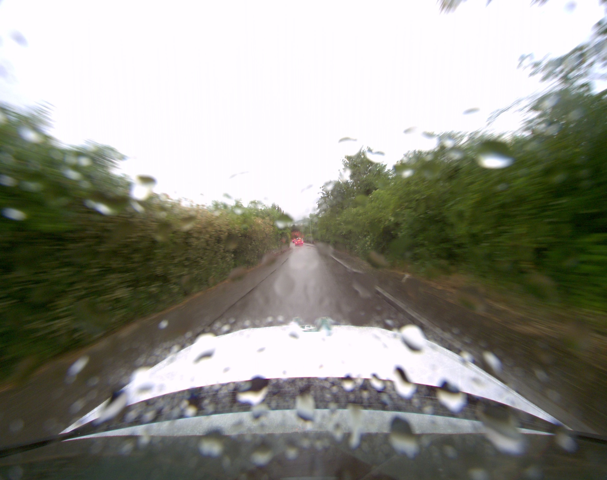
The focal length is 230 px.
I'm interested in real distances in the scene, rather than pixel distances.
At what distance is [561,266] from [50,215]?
6657 millimetres

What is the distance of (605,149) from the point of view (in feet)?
9.07

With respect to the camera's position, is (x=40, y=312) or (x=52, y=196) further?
(x=40, y=312)

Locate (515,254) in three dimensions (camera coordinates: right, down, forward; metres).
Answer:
(3.59, 0.27, 3.93)

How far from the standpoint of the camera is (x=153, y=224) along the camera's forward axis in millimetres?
4099

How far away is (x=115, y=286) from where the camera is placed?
3.67 m

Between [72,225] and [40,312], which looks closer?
[72,225]

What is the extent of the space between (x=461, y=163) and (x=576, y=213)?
1.84 meters

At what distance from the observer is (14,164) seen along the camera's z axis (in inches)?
81.8

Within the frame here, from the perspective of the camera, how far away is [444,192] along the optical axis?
15.7 ft

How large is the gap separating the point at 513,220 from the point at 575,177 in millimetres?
875

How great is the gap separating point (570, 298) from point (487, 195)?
1.91m

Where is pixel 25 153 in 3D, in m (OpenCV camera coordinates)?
(-2.92, -0.87, 2.34)

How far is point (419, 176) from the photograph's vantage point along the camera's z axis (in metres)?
5.88

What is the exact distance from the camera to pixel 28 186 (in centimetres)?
234

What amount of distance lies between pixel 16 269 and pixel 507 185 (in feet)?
23.9

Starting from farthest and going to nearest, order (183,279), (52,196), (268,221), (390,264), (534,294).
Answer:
(268,221) > (390,264) > (183,279) > (534,294) > (52,196)

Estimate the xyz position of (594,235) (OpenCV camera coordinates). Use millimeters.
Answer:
(3700, -39, 2930)

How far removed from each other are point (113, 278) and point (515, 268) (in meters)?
7.16

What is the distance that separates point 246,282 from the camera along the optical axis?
28.4 feet

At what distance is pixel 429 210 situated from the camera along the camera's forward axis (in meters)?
6.39

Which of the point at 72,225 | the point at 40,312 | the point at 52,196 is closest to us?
the point at 52,196
